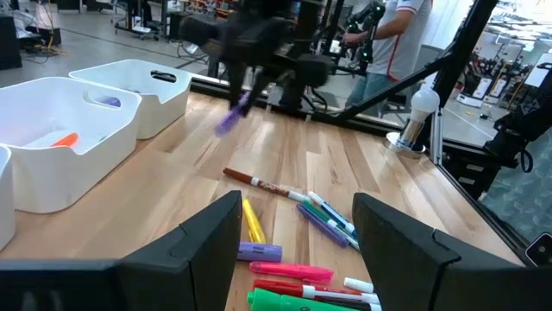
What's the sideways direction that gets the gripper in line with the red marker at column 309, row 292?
right
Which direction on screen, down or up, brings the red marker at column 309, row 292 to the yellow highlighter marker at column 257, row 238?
up
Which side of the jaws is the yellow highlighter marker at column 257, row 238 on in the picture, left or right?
left
